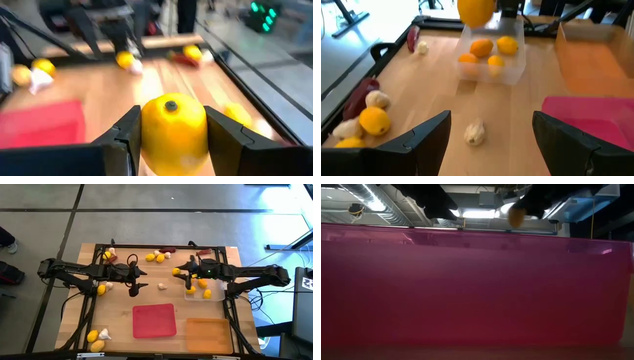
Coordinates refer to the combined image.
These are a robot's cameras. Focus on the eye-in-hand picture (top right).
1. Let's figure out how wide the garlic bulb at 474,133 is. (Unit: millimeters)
39
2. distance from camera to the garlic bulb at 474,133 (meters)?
0.298
